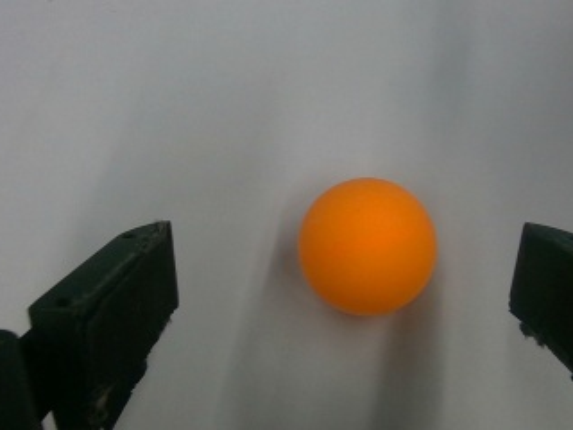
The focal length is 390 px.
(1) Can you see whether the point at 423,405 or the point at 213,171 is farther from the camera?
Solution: point at 213,171
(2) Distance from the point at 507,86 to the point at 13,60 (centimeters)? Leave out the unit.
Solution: 21.7
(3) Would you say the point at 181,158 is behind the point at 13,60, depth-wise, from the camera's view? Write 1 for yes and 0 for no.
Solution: 0
